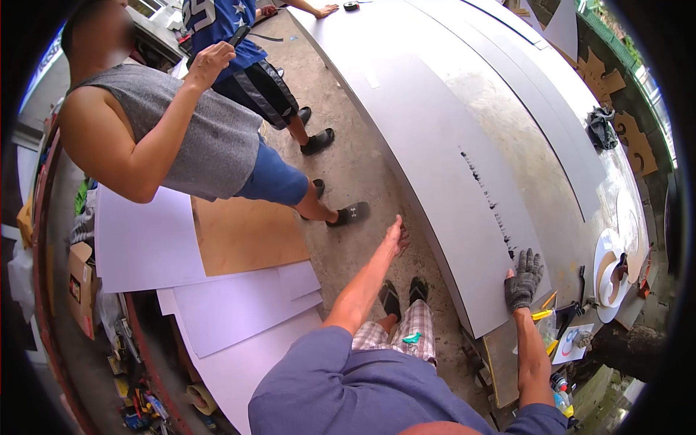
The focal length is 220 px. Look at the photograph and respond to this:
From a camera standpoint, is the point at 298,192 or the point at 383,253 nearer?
the point at 383,253

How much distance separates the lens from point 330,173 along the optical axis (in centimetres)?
150.2

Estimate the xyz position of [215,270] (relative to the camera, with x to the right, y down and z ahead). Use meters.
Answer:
(-0.548, 0.201, 0.834)

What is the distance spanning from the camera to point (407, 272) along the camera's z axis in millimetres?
1286

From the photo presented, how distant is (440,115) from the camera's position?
0.596 m

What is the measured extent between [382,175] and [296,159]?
0.631 m

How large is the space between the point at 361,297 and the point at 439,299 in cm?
99.2

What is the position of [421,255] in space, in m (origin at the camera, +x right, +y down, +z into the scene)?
(0.478, 0.190, 1.281)

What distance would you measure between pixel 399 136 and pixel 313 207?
509 millimetres

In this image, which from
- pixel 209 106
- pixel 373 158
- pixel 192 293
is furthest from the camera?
pixel 373 158

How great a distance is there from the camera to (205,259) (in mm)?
812

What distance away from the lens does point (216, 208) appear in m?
0.988

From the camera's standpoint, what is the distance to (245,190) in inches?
24.84

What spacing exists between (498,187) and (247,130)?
0.759m

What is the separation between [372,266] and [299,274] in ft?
2.839

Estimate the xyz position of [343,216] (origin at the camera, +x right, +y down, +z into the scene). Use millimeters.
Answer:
(7, -44, 1341)

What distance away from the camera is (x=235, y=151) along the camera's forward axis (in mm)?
535

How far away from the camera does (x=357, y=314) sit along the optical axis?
1.364 ft

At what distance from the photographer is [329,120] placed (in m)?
1.539

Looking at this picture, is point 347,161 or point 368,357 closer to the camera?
point 368,357

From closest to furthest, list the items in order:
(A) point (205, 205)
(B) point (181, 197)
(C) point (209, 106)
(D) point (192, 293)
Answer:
(C) point (209, 106) < (D) point (192, 293) < (B) point (181, 197) < (A) point (205, 205)

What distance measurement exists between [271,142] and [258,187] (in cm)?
117.5

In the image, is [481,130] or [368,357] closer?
[368,357]
